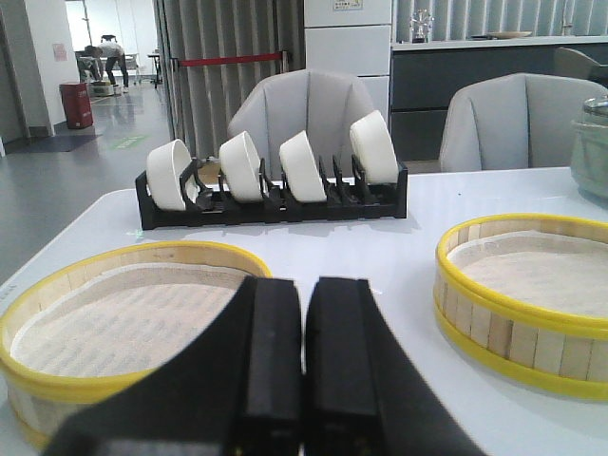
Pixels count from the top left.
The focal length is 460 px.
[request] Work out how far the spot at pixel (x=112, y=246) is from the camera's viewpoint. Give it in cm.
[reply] Depth: 65.2cm.
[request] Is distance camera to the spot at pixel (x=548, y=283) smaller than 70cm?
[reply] yes
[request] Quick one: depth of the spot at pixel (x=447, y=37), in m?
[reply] 3.007m from the camera.
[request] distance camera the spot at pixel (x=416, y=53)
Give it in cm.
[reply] Maybe 312.0cm.
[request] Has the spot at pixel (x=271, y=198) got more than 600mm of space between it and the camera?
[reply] yes
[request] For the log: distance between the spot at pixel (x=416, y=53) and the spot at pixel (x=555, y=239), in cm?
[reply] My estimate is 284.5cm.
